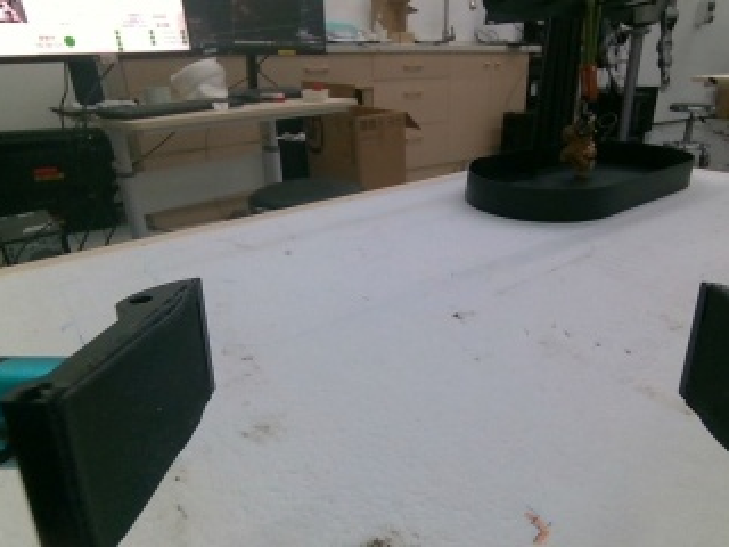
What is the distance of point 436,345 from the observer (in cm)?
25.1

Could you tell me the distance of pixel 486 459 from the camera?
0.174 meters

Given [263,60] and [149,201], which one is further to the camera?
[263,60]

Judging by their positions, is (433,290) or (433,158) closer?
(433,290)

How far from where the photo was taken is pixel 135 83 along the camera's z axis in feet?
5.307

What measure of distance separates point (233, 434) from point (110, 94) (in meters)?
1.725

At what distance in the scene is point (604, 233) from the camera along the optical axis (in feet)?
1.322

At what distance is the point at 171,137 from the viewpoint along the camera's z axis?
6.158 feet

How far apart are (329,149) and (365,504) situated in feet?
7.707

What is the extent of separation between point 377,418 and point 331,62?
2.608m

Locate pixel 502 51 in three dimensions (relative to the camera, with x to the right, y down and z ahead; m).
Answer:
(0.916, -1.471, 3.197)

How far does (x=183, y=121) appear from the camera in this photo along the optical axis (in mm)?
1430

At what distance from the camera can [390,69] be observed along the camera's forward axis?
108.67 inches

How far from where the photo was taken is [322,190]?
1.263 meters

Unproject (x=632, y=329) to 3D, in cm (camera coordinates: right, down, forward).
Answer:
(14.5, 3.0, 25.7)

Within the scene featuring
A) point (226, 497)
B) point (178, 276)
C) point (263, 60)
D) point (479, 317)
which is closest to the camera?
point (226, 497)

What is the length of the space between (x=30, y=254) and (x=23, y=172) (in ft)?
3.079
